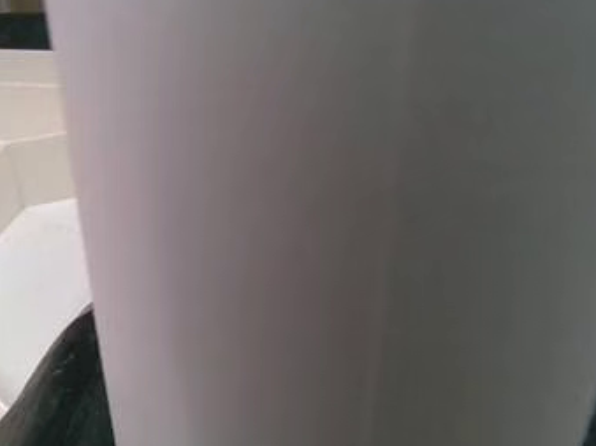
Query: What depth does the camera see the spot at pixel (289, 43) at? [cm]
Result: about 4.6 cm
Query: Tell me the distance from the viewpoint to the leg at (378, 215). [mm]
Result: about 50 mm
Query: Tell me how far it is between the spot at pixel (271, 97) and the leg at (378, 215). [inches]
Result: about 0.4 in
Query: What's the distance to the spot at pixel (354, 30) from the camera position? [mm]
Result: about 45 mm
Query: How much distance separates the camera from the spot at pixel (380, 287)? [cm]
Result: about 5.3 cm
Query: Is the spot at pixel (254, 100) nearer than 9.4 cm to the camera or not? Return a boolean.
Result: true
